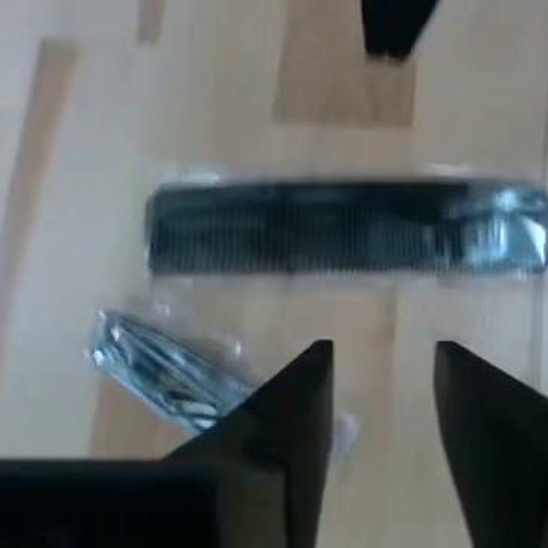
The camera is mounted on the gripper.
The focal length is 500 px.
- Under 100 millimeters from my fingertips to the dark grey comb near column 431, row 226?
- Yes
